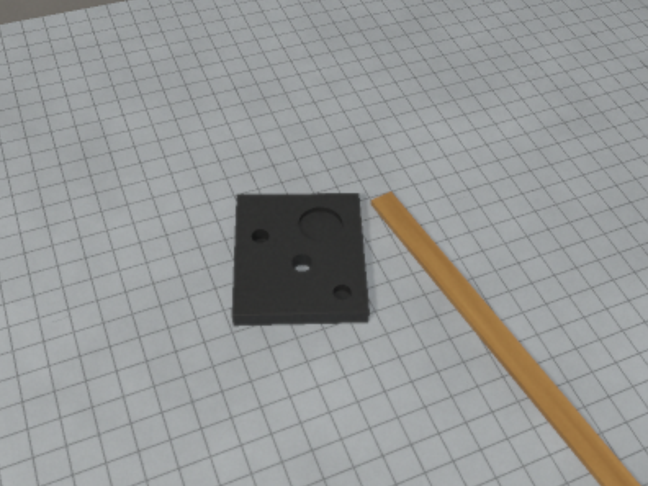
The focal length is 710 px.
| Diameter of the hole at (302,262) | 0.010 m |
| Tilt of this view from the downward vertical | 38 deg |
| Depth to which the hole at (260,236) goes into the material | 0.007 m |
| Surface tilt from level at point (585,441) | 0 deg |
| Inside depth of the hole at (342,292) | 0.005 m |
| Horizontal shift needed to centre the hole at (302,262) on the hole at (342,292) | 0.024 m |
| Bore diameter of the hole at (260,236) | 0.008 m |
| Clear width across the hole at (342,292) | 0.008 m |
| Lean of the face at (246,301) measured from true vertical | 90 deg |
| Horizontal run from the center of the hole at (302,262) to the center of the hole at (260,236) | 0.025 m |
